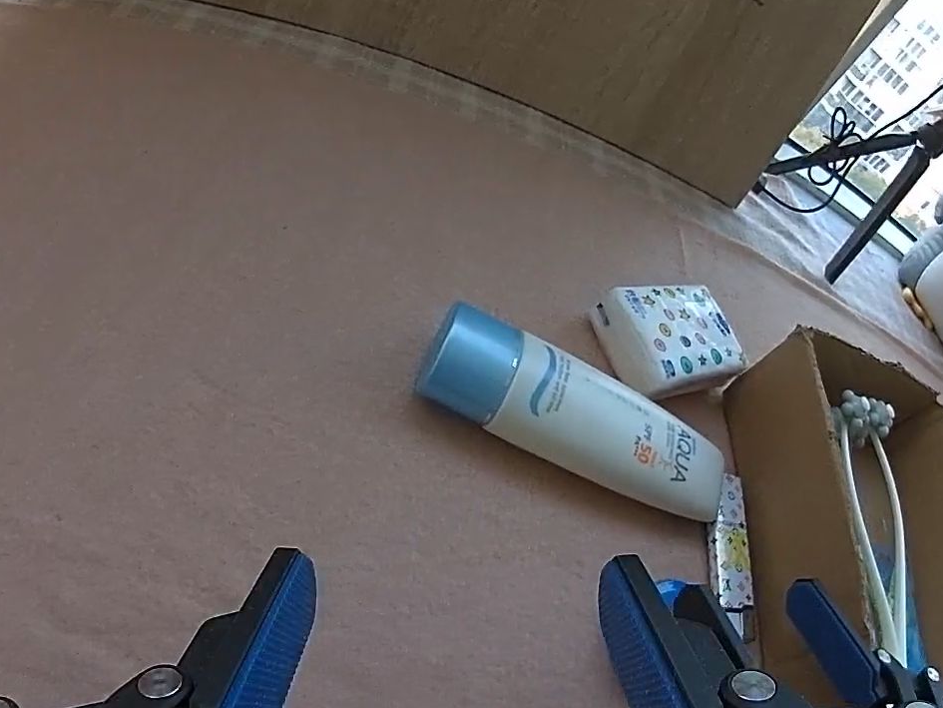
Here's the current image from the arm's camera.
Measuring x from the photo's centre, increasing to the left, is the brown cardboard box located at (778, 405)'s horizontal error negative or positive?
A) positive B) negative
Answer: B
When the brown cardboard box located at (778, 405) is dragged toward the photo's centre, which side of it leads, right or left?
A) right B) left
Answer: B
